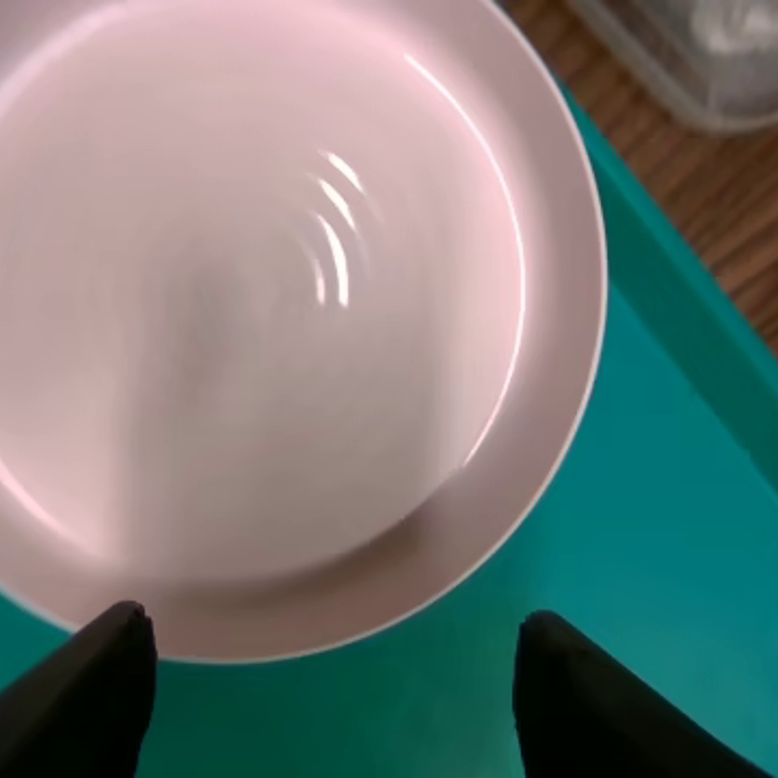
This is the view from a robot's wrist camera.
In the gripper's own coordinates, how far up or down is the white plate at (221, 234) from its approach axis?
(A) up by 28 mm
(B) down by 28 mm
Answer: A
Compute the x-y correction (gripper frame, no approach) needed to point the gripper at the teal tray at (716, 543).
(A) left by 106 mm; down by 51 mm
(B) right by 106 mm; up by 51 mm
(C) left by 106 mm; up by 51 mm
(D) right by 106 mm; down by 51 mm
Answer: D
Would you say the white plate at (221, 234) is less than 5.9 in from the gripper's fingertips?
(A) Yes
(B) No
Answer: A
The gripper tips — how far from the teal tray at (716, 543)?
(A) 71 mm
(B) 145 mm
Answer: B
